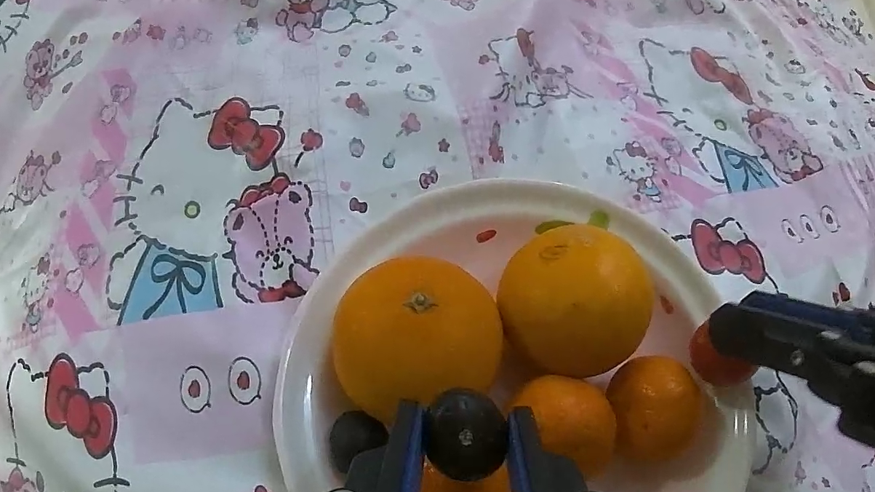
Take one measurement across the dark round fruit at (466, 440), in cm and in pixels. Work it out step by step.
Physical size ≈ 2.4 cm
Opposite edges: (463, 481), (470, 390)
Apparent size = √((470 − 463)² + (481 − 390)²) = 91 px
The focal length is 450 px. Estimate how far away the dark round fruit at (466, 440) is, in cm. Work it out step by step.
Distance from the camera = focal length × physical size ÷ apparent size = 450 × 2.4 ÷ 91 = 11.9 cm
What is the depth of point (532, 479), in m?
0.087
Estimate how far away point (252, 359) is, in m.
0.166
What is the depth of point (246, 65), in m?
0.219
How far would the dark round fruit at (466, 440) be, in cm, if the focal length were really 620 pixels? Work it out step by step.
Distance from the camera = focal length × physical size ÷ apparent size = 620 × 2.4 ÷ 91 = 16.4 cm
